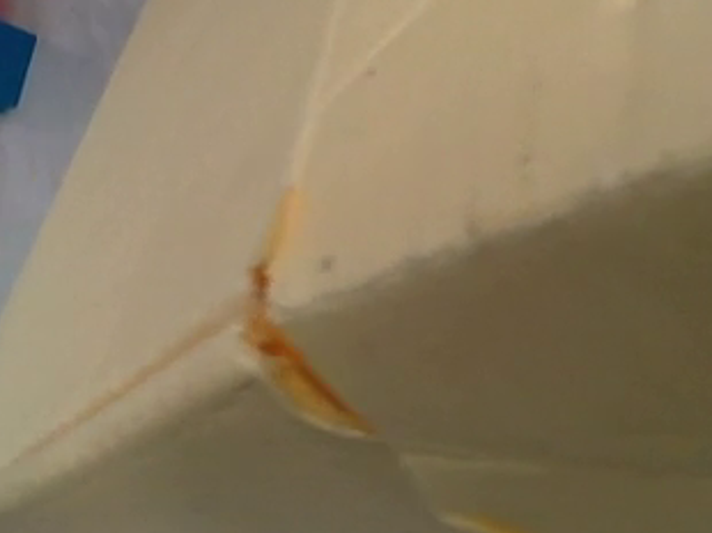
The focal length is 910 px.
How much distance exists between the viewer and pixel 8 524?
0.367 feet

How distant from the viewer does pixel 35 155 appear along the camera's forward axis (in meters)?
0.42

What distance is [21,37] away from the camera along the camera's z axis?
1.445 feet

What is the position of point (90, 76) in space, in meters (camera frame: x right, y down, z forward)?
(-0.121, -0.087, 0.405)

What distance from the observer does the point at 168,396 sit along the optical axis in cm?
8.0

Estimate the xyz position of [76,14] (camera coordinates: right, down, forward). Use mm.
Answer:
(-136, -122, 428)

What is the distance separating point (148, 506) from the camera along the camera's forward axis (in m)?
0.10

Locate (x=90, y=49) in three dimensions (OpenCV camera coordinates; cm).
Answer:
(-12.3, -10.1, 41.2)

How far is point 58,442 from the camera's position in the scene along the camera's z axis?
0.323ft

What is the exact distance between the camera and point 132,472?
3.57 inches

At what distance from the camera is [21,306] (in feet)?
0.46

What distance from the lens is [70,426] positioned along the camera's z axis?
0.316 feet
